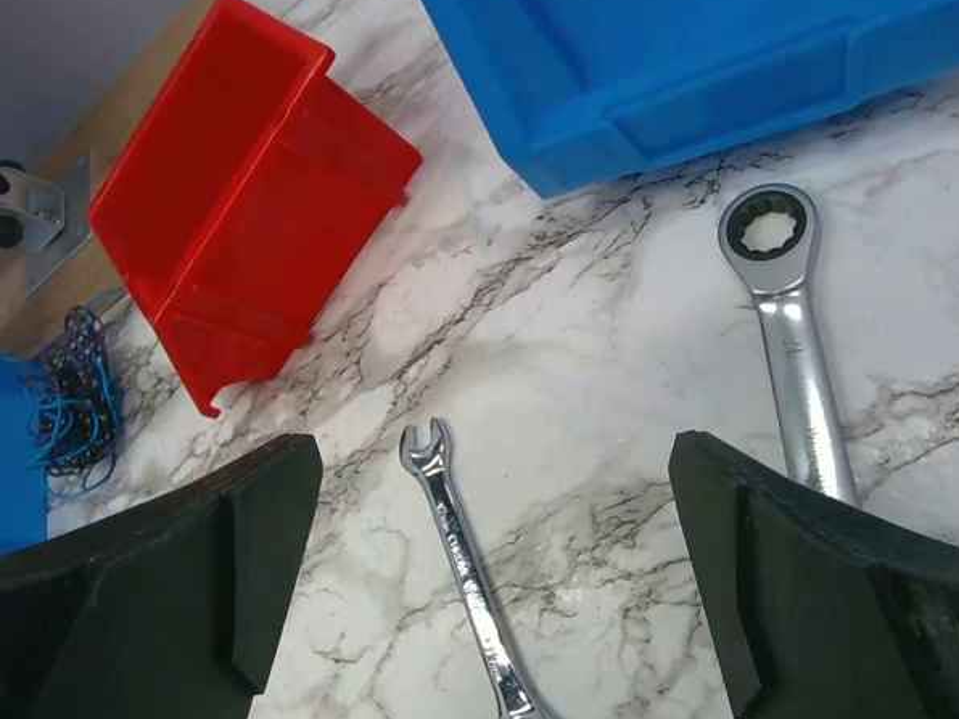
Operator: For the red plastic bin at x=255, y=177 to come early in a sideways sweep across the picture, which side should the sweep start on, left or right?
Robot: Left
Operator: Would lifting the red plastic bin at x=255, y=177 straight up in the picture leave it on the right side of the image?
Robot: No
